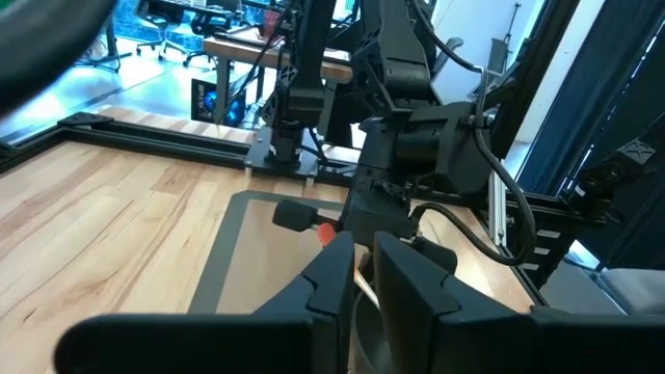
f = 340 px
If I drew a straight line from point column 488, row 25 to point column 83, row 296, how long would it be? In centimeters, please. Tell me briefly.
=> Just about 402.7 cm.
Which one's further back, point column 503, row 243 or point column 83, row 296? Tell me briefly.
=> Point column 503, row 243 lies farther out.
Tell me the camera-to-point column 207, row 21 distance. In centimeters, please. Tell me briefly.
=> Looks like 363.2 cm.
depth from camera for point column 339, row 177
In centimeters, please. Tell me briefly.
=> 60.6 cm, roughly.
